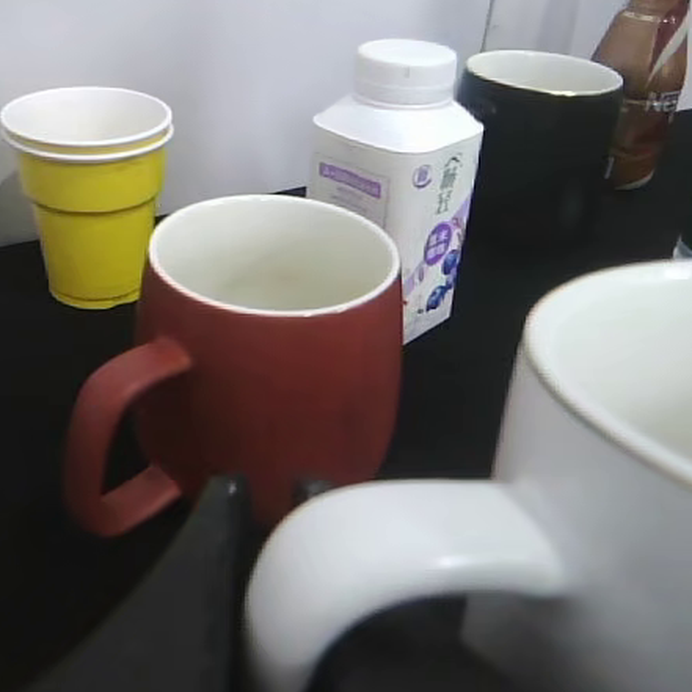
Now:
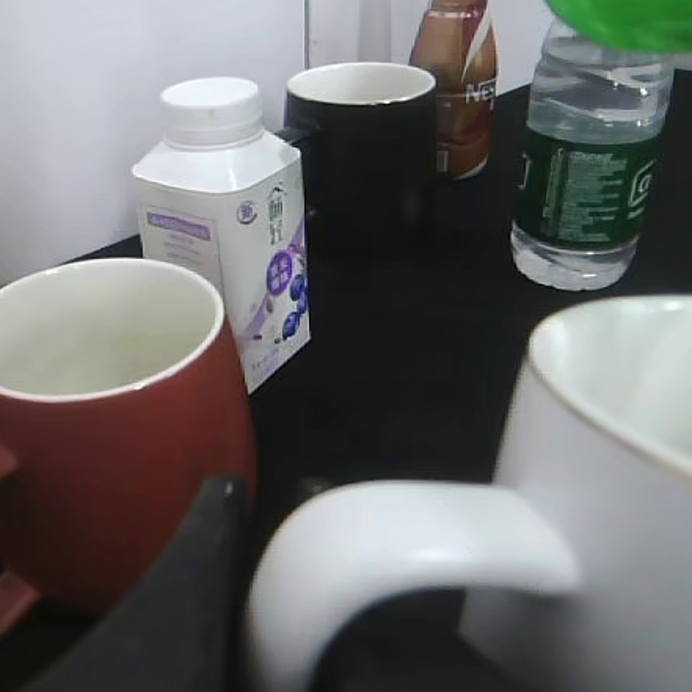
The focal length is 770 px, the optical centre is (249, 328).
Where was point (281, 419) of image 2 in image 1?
[414, 386]
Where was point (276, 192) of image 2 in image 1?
[454, 161]
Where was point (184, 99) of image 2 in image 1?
[381, 55]
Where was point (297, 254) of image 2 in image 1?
[457, 229]
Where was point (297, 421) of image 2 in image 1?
[430, 390]
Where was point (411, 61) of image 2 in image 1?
[596, 60]
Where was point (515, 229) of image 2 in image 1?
[680, 245]
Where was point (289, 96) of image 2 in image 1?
[466, 75]
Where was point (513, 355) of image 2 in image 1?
hidden
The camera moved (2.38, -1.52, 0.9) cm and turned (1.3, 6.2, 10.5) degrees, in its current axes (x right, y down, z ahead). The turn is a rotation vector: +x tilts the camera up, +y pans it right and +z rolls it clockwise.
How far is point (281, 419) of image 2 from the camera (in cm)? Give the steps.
Same point in image 1: (414, 386)
Lens distortion: small
Without the rotation = (414, 386) rotated by (-1.3, -6.2, -10.5) degrees = (338, 379)
Shift in x = 338 - 281 = 57 px
Pixels from centre = 338 - 249 = 89 px
Depth = (focal length * move right - pixels from centre * move ahead) / shift = (770 * 2.38 - 89 * 0.9) / 57 = (1832.6 - 80.1) / 57 = 1752.5 / 57 = 30.7 cm
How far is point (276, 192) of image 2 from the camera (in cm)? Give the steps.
Same point in image 1: (454, 161)
Lens distortion: small
Without the rotation = (454, 161) rotated by (-1.3, -6.2, -10.5) degrees = (335, 156)
Shift in x = 335 - 276 = 59 px
Pixels from centre = 335 - 249 = 86 px
Depth = (focal length * move right - pixels from centre * move ahead) / shift = (770 * 2.38 - 86 * 0.9) / 59 = (1832.6 - 77.4) / 59 = 1755.2 / 59 = 29.7 cm
